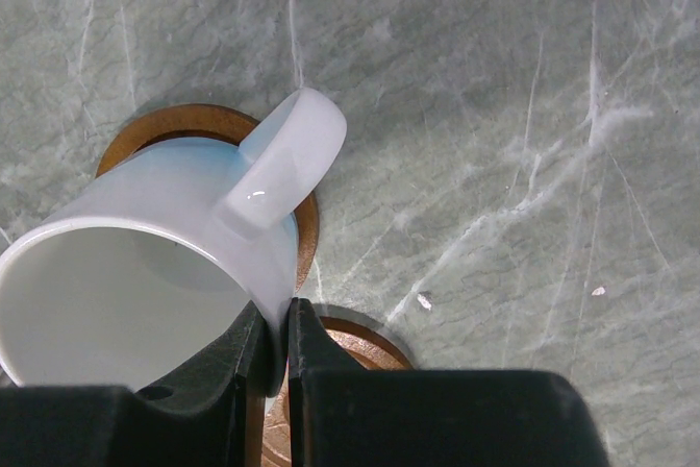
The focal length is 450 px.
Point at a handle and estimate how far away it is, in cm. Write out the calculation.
Pixel: (289, 150)
Edge pixels: (225, 221), (334, 105)
Apparent size = sqrt((334 - 225)^2 + (221 - 105)^2) = 159 px
Physical size: about 4.3 cm
Distance from the camera = focal length * physical size / apparent size = 450 * 4.3 / 159 = 12.2 cm
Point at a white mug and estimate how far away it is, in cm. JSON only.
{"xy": [126, 281], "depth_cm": 18.2}
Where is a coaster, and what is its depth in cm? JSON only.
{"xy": [188, 120], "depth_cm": 19.4}
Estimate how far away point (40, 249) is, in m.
0.13
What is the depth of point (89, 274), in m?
0.17
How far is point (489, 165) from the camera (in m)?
0.19
